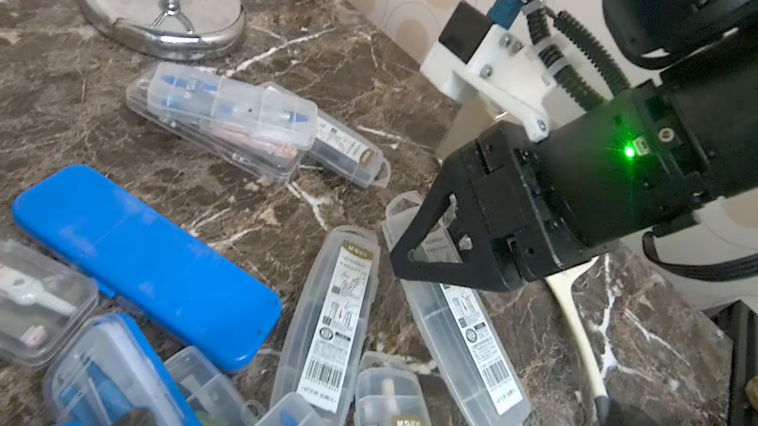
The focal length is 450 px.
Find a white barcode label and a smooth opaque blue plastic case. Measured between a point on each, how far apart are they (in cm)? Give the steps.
White barcode label: at (348, 286), depth ~ 29.6 cm
Smooth opaque blue plastic case: at (149, 265), depth ~ 25.4 cm
Offset across the image ~ 11.2 cm
Depth offset = 29.6 - 25.4 = 4.2 cm
Straight-line distance = sqrt(offset across the image**2 + depth offset**2) = sqrt(11.2**2 + 4.2**2) = 12.0 cm
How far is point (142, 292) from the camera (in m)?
0.24
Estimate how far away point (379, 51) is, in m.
0.56
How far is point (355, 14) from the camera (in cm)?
60.3
